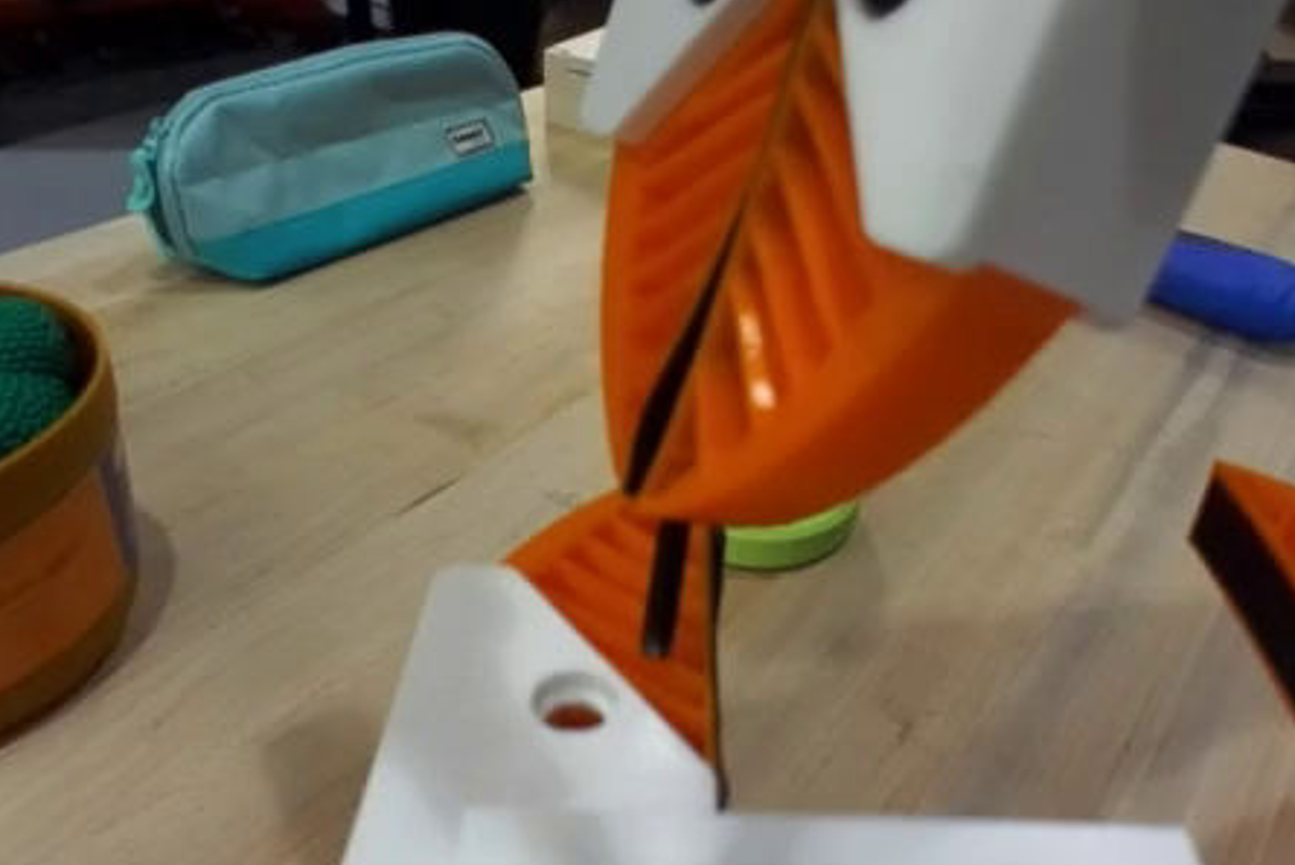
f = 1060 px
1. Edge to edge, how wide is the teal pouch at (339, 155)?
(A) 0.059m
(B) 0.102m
B
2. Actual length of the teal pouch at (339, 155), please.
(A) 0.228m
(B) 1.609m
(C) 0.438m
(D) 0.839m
A
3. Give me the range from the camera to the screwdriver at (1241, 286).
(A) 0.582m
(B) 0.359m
A
